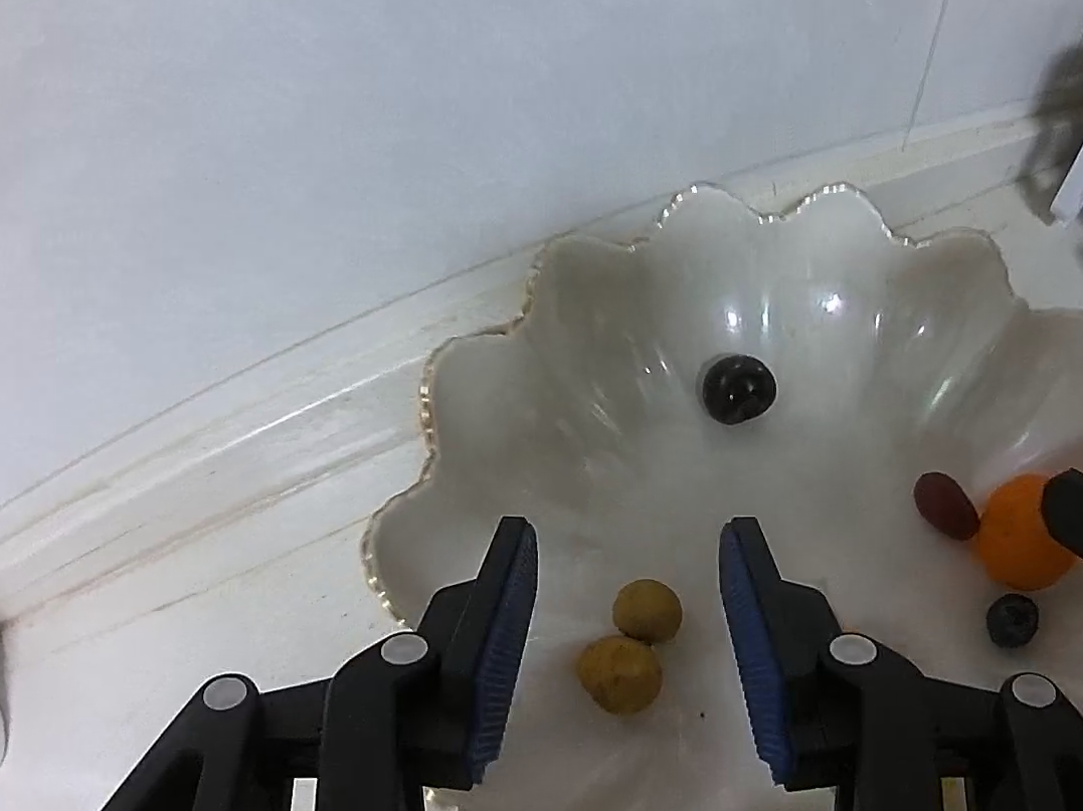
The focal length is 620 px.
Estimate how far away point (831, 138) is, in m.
0.276
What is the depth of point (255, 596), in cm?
21.9
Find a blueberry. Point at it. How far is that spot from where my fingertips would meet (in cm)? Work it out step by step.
Where the fingertips would meet: at (627, 537), depth ≈ 13.1 cm
Blueberry: at (737, 386), depth ≈ 24.1 cm
Ahead = object depth − fingertip depth = 24.1 − 13.1 = 11.0 cm
Right of the fingertips ≈ 4.3 cm
Down from the fingertips ≈ -3.1 cm
Straight-line distance = √(ahead² + right² + down²) = √(11.0² + 4.3² + (-3.1)²) = 12.2 cm
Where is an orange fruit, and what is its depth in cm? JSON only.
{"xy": [1012, 540], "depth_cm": 19.1}
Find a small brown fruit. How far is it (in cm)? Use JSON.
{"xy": [648, 613], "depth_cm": 19.6}
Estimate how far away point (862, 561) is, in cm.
22.3
